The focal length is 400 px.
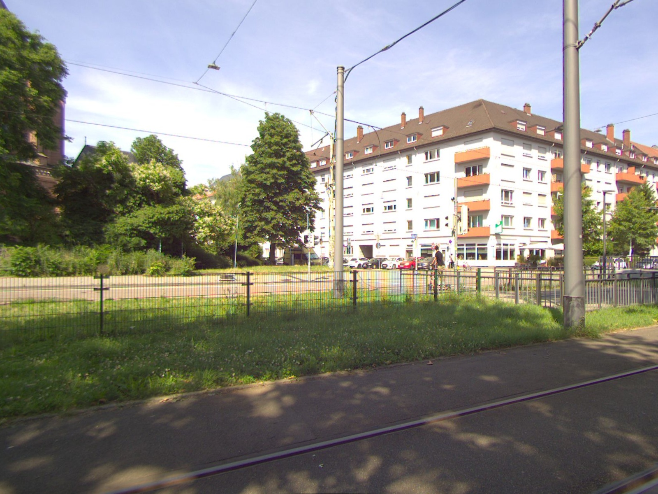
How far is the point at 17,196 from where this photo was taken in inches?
1186

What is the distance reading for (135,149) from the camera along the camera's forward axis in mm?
64173

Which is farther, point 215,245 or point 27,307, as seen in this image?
point 215,245

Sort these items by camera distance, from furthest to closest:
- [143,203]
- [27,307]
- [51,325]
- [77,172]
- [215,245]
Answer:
[215,245] > [77,172] > [143,203] > [27,307] > [51,325]

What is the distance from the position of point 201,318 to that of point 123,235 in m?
26.3

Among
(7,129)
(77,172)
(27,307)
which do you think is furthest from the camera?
(77,172)

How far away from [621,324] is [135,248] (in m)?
31.2

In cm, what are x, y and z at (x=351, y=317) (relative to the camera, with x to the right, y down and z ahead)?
(47, 142, 847)

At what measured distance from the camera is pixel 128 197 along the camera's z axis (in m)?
31.9

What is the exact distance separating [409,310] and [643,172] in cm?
7502

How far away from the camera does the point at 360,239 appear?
60.9 m

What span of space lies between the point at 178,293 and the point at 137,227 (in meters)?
18.9

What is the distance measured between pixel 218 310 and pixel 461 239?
43261 mm

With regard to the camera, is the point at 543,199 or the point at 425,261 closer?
the point at 425,261

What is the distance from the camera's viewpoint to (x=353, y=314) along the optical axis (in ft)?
28.9

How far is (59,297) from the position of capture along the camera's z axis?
44.5 ft

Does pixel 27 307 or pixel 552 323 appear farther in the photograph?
pixel 27 307

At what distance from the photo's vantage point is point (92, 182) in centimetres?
3458

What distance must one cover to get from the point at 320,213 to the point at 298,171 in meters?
25.4

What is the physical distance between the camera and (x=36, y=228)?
29.7 meters

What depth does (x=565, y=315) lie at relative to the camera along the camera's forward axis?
756cm

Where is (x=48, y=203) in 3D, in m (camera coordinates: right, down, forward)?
(-21.37, -3.16, 31.27)

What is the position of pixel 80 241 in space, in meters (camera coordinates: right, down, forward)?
(-19.22, -0.42, 31.63)
